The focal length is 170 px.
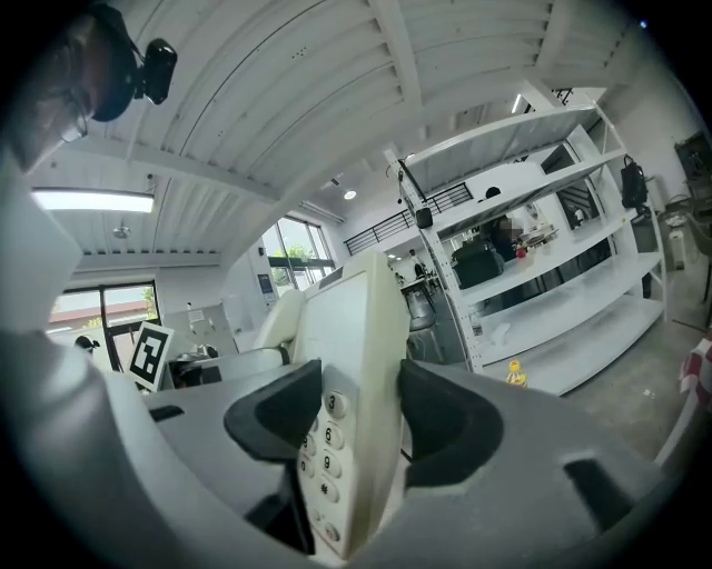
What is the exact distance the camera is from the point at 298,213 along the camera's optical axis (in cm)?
596.7

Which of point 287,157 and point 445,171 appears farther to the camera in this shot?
point 287,157

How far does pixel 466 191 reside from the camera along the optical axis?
5.290 m

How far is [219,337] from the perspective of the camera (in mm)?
1973

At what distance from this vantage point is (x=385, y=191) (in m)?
6.780

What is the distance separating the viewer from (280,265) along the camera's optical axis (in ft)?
14.982

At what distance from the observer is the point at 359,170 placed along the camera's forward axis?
5981 millimetres

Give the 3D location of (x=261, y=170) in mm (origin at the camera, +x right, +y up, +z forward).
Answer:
(-1061, 1225, 1532)

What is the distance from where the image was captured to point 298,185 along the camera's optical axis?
176.1 centimetres

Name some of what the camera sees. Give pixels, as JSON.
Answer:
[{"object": "number keypad", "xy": [324, 445]}]

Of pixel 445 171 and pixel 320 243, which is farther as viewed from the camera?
pixel 320 243

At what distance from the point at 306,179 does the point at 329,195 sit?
5723mm

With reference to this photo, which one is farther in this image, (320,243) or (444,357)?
(320,243)

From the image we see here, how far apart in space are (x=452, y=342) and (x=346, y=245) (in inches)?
277.93

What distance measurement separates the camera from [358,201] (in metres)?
7.289

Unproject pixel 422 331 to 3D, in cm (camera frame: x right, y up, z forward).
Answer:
(64.8, -51.7, 155.7)

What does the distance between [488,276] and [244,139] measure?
222.6 centimetres

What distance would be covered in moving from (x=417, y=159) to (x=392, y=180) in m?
6.870
